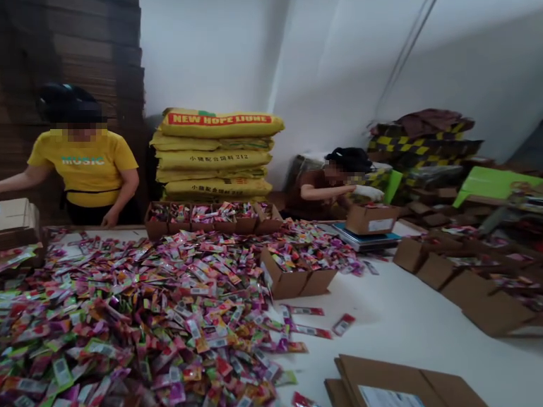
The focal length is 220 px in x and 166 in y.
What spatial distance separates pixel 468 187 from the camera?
144.87 inches

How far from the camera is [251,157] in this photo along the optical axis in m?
1.749

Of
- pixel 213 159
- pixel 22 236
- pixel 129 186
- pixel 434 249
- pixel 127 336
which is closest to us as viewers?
pixel 127 336

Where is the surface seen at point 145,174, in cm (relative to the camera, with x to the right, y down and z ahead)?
(-115.1, -36.3, 182.6)

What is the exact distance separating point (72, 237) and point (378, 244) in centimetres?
162.9

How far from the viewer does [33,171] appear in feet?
2.572

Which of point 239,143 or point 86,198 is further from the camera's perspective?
point 239,143

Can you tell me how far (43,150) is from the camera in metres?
0.756

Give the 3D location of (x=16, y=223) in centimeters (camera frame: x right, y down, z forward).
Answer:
(-89.4, 9.2, 57.6)

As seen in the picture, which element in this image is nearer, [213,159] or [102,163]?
[102,163]

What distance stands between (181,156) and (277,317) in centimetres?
141.6

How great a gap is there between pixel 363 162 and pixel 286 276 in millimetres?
974

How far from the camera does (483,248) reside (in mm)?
1389

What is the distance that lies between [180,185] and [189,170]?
0.181m

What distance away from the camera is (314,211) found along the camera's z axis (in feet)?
5.556

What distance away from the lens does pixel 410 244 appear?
131.2 centimetres

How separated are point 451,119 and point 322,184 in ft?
8.074

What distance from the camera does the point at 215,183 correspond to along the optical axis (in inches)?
68.10

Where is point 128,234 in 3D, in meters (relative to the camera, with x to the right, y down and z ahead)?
(-0.767, 0.225, 1.050)

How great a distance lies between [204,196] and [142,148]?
0.751m

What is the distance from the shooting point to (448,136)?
128.84 inches

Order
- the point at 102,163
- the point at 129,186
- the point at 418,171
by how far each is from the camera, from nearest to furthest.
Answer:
the point at 102,163, the point at 129,186, the point at 418,171

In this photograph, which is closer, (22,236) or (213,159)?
(22,236)
